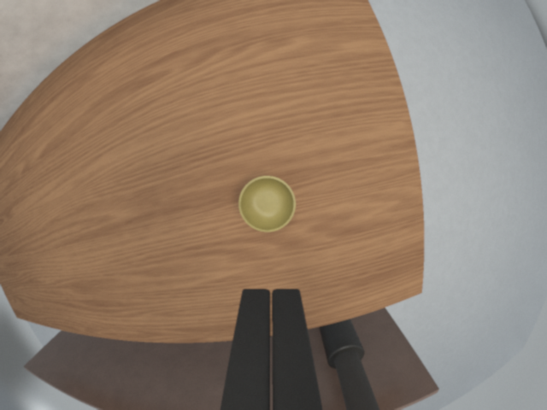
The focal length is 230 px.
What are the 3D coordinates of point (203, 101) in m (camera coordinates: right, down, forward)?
(-0.116, -0.173, 0.336)

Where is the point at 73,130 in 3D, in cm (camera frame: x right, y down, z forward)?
(-44.1, -16.5, 33.9)

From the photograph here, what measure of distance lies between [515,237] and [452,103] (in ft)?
5.493

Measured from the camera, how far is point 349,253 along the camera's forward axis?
0.385m

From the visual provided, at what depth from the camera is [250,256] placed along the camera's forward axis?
0.387 metres

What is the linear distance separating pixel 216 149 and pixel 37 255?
0.681 metres

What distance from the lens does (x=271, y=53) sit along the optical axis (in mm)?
319

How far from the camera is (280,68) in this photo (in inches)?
12.79

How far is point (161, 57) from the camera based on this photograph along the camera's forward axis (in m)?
0.317

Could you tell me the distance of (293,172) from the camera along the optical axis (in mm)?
358

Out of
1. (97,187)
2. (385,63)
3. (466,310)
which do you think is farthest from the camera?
(466,310)

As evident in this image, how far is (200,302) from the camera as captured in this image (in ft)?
1.338

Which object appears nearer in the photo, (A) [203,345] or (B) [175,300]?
(B) [175,300]

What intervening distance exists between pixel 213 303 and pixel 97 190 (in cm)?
33.5

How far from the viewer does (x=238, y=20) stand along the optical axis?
0.305m

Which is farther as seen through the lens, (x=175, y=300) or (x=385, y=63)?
(x=175, y=300)

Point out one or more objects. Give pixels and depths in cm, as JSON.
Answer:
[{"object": "bowl", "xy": [267, 203], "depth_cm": 36.4}]

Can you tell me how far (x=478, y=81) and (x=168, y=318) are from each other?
240.8 cm
